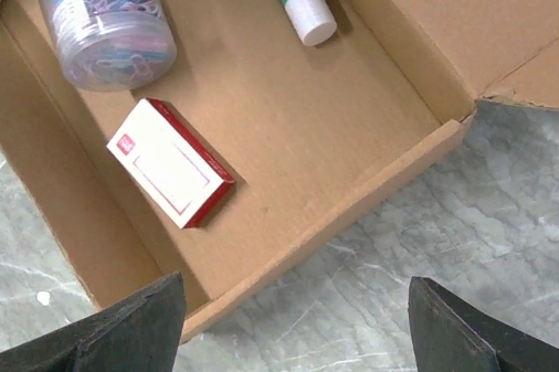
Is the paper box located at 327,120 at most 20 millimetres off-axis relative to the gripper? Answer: No.
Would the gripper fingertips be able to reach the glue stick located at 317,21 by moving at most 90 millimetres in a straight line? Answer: No.
